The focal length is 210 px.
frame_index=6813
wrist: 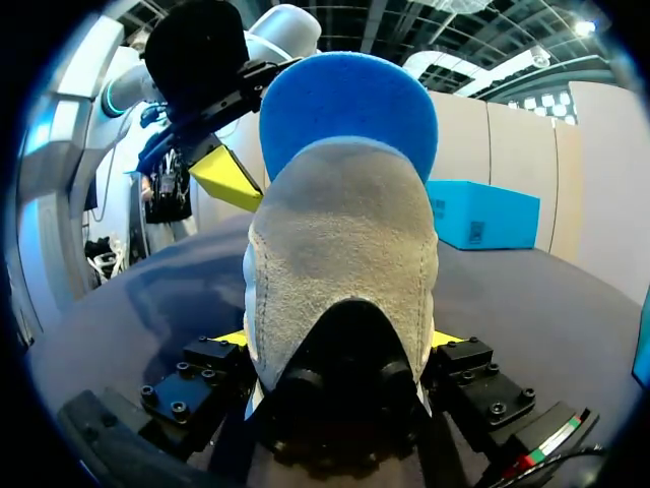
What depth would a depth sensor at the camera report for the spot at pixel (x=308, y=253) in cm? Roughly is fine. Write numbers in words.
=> Six centimetres.
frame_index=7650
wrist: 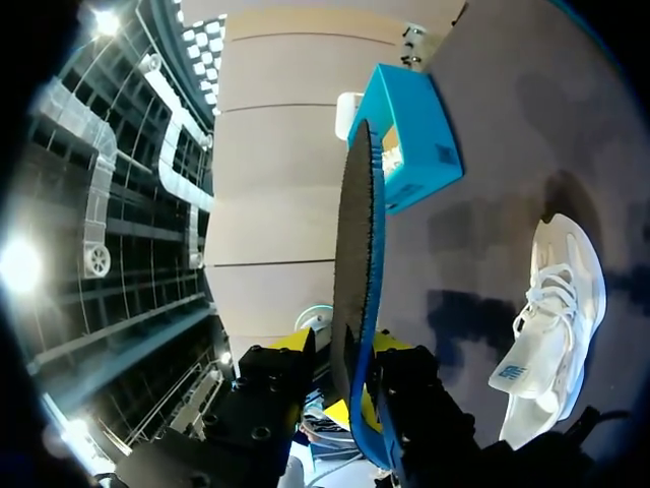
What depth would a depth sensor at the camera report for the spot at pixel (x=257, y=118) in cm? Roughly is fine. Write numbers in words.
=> One hundred fifty-five centimetres.
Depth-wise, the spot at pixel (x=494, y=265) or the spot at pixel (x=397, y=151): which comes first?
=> The spot at pixel (x=494, y=265).
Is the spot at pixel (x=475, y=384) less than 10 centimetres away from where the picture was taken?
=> No.
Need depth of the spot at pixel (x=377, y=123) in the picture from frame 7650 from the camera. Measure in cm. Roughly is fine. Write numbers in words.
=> Sixty centimetres.
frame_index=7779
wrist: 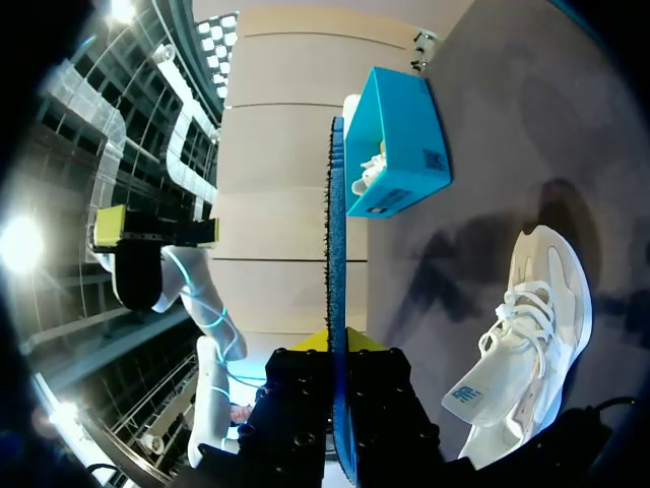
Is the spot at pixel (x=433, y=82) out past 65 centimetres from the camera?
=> No.
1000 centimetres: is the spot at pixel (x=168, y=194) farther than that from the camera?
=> No.
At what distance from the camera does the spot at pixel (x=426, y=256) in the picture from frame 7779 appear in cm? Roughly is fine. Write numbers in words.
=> Forty-six centimetres.
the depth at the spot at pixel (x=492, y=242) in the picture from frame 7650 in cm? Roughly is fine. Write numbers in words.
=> Thirty centimetres.
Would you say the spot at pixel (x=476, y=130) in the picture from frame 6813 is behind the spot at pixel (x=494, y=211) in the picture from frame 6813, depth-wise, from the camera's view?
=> Yes.
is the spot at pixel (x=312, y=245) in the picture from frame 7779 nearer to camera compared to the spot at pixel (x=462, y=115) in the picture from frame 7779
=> No.
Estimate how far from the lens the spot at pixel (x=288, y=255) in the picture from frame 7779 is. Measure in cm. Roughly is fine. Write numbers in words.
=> One hundred sixty-two centimetres.
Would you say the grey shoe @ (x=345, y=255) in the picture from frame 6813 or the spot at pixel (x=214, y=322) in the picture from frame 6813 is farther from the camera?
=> The spot at pixel (x=214, y=322) in the picture from frame 6813.
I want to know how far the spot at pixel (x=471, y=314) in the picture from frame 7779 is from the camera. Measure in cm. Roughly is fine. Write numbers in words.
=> Thirty centimetres.
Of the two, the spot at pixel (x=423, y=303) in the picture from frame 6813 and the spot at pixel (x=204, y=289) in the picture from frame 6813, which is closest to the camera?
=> The spot at pixel (x=423, y=303) in the picture from frame 6813.
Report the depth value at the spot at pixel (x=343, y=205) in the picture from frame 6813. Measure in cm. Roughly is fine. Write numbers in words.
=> Seven centimetres.
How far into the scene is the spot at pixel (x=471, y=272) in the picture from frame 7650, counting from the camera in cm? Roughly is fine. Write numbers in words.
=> Thirty-six centimetres.
